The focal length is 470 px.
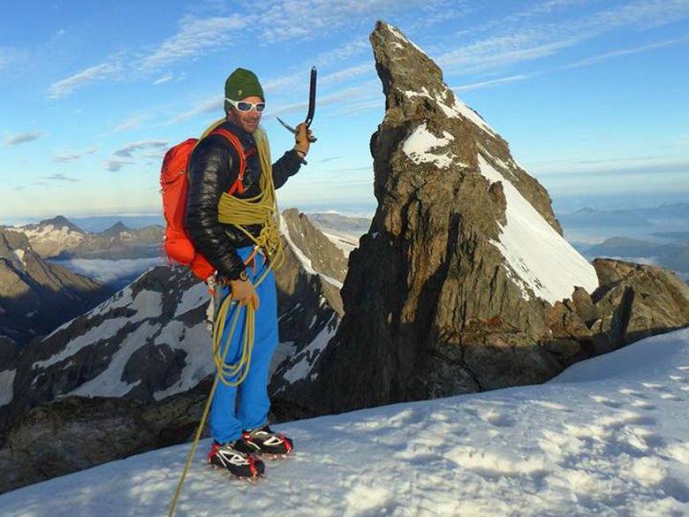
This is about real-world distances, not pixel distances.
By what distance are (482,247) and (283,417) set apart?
542 inches

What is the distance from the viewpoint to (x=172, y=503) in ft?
15.6

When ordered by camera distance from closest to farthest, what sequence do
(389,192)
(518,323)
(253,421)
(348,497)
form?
(348,497) → (253,421) → (518,323) → (389,192)

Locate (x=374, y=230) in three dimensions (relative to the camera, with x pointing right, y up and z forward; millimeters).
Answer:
(2445, 2268, 37844)

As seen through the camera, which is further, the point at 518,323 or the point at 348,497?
the point at 518,323

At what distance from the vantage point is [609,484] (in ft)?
17.3

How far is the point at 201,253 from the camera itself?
5398 millimetres

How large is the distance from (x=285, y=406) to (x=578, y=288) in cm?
1727

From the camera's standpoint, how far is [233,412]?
5.87m

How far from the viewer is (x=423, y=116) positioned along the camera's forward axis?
38844 mm

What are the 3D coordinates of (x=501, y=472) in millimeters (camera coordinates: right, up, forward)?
(1841, -2511, 5539)

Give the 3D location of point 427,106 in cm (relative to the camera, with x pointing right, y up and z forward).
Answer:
(704, 1281, 3975)

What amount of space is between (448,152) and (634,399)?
89.9ft

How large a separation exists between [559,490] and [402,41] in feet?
165

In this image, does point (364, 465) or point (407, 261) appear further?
point (407, 261)

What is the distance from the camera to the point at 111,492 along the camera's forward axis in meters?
5.18

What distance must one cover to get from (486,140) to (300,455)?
50462mm

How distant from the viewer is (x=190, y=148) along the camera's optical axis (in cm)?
570

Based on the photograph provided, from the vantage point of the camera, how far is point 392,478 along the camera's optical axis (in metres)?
5.21

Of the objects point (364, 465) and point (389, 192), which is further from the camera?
point (389, 192)

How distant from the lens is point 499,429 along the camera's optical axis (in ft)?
21.1

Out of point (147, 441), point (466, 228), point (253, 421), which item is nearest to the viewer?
point (253, 421)

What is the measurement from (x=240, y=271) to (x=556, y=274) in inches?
1003
